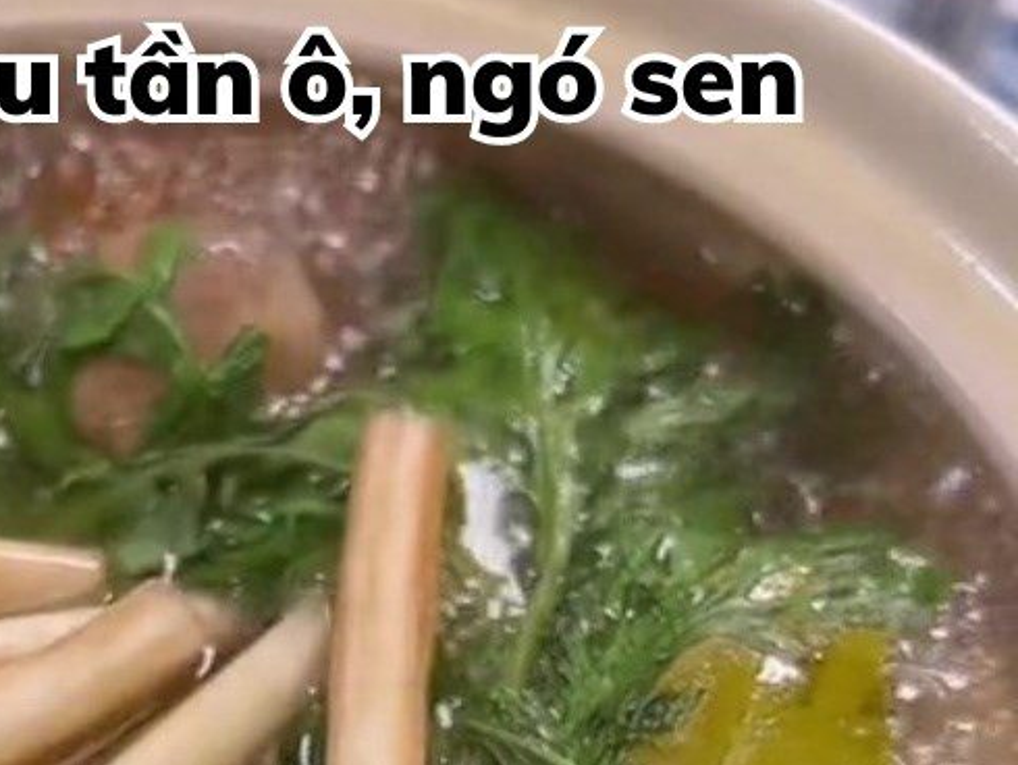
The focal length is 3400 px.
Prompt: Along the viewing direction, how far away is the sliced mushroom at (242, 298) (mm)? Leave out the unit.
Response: 465

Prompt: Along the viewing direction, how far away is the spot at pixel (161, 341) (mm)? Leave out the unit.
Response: 454

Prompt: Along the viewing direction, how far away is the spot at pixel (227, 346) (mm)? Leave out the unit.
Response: 460

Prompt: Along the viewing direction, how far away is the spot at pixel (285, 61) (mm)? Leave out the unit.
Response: 470

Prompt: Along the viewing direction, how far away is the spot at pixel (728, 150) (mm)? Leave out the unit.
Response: 449

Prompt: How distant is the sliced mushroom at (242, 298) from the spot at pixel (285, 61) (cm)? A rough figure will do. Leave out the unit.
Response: 3

